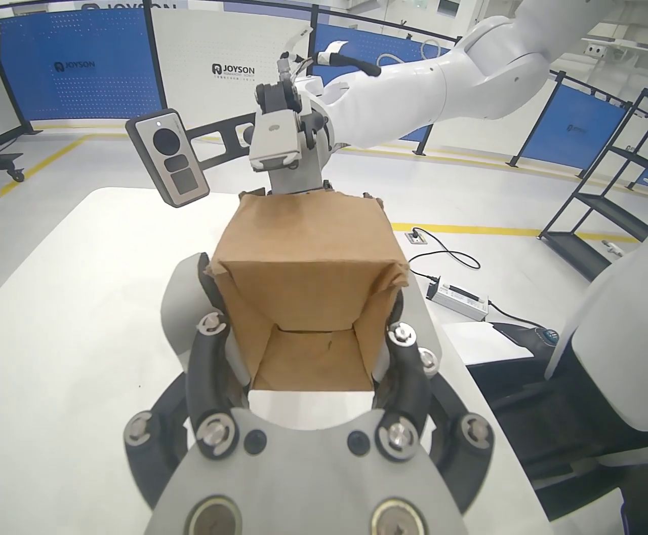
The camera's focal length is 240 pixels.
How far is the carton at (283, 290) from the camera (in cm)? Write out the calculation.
Actual size ≈ 6.8 cm
Edges: (219, 290), (399, 290)
Size in the image = 399 − 219 = 180 px
Depth = focal length × actual size / size in the image = 240 × 6.8 / 180 = 9.1 cm
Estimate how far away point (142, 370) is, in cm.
24.4
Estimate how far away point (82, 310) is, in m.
0.281
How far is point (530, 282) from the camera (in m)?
1.415
